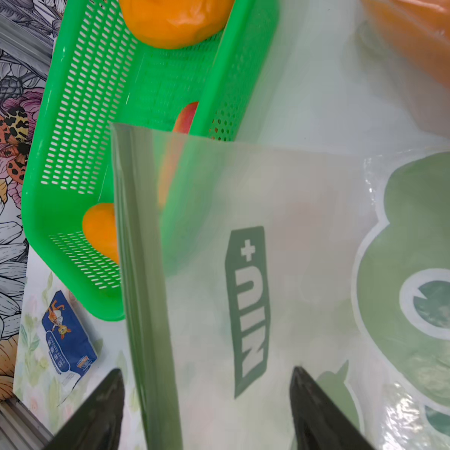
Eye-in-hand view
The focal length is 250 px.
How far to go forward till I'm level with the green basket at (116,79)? 33.7 centimeters
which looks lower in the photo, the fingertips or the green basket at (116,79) The fingertips
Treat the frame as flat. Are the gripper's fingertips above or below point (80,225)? Below
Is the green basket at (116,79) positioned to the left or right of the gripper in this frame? Left
